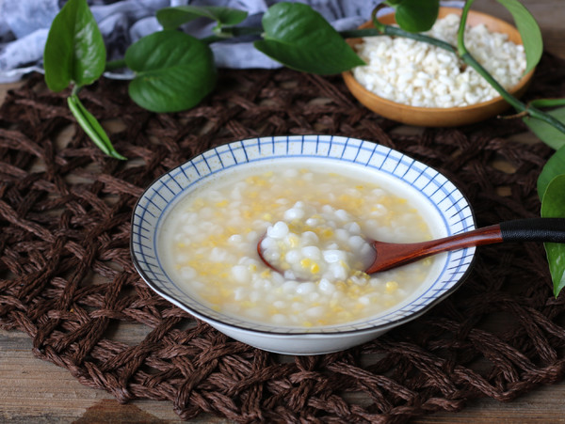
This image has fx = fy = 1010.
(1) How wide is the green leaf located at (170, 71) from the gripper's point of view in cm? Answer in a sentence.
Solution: That'd be about 6.1 cm.
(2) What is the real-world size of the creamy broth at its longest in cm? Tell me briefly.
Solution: About 15.4 cm.
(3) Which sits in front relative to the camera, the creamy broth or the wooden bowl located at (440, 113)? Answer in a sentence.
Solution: The creamy broth is the nearer one.
